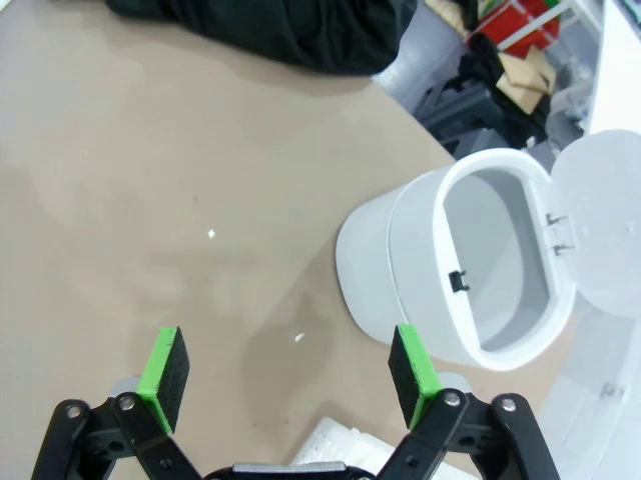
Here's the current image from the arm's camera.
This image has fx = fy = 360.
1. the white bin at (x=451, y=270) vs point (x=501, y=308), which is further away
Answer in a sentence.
That's point (x=501, y=308).
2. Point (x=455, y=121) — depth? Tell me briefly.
Close to 1.223 m.
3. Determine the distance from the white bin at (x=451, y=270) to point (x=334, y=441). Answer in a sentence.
I get 0.176 m.
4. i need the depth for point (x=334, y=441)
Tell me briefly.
Around 0.266 m.
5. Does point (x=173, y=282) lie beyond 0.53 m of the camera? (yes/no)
No
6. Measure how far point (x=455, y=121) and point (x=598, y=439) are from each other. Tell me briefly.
Roughly 1.316 m in a straight line.
